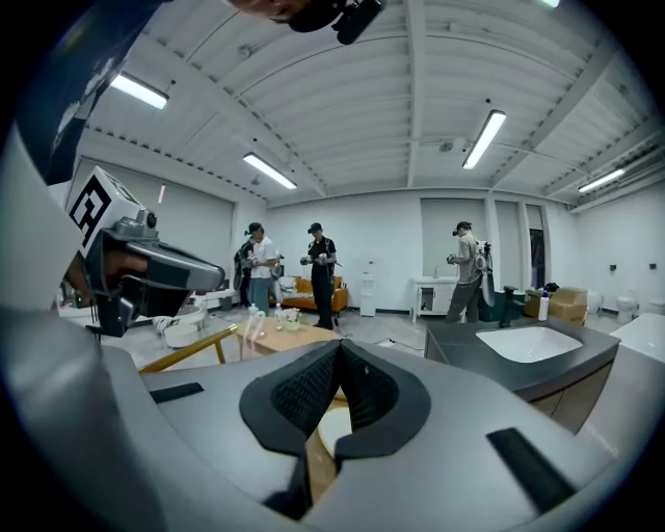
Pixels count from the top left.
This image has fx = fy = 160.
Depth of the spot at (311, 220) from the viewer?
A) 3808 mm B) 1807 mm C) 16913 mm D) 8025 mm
A
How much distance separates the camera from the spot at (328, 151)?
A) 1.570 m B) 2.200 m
B
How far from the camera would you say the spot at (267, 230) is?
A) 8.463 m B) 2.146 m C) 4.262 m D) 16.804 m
C
